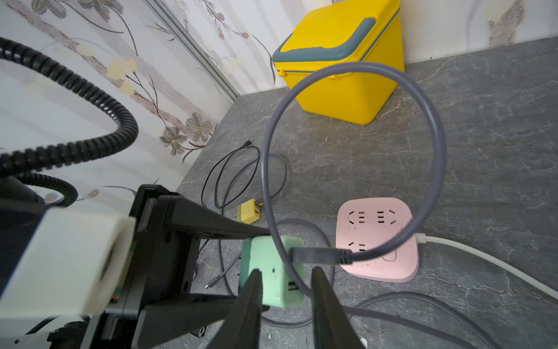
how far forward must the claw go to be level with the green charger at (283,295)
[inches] 0.4 inches
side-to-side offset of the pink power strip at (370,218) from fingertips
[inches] Right: 4.7 inches
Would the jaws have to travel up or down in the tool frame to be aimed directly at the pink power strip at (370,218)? Down
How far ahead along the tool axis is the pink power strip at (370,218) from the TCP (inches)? 5.9 inches
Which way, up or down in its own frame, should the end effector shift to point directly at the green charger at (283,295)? Down
